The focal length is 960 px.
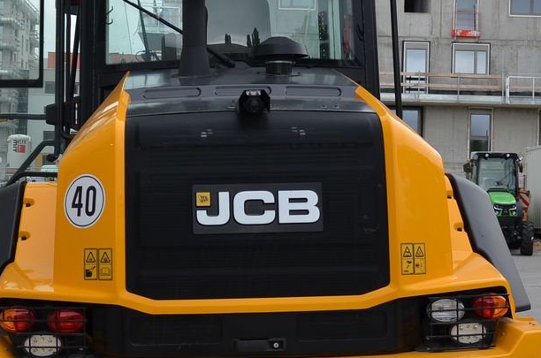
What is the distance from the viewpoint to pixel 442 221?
366 cm

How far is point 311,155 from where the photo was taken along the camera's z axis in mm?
3598

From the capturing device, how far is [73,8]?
16.1ft

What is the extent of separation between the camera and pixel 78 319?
3439 mm

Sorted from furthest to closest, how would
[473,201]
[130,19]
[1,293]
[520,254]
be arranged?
[520,254] > [130,19] > [473,201] > [1,293]

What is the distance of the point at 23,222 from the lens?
3858 mm

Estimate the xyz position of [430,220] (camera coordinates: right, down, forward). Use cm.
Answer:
(60, 15, 363)

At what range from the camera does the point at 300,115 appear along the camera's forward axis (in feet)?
12.0

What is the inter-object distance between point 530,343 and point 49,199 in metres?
1.99

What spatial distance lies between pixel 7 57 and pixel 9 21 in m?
0.20

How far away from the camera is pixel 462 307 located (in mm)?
3621

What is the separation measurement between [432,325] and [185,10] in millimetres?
1955

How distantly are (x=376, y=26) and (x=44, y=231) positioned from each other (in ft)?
6.97

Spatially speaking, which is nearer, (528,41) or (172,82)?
(172,82)

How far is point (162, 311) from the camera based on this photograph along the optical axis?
344 cm

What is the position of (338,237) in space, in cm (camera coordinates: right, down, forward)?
(25, 22, 358)

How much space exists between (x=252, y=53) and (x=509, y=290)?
5.77 feet

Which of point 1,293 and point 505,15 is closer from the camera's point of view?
point 1,293

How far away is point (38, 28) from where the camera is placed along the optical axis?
5.22 meters

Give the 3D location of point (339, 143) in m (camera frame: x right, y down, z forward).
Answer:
(0.26, -0.13, 3.61)

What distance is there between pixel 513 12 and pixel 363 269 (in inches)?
1689

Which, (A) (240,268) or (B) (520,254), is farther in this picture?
(B) (520,254)

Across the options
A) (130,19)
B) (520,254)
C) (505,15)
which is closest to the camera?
(130,19)
